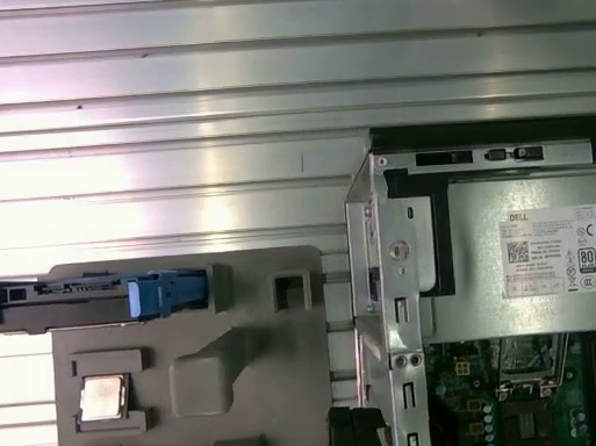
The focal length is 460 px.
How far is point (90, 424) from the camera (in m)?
0.353
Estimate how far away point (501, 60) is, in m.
0.393
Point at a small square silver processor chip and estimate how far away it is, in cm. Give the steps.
Location: (105, 391)
Edge pixels: (80, 397), (126, 397)
Apparent span = 126 - 80 = 46 px
Real span ≈ 3.5 cm
Depth = focal length * real span / apparent span = 460 * 3.5 / 46 = 35.0 cm
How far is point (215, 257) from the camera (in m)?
0.374
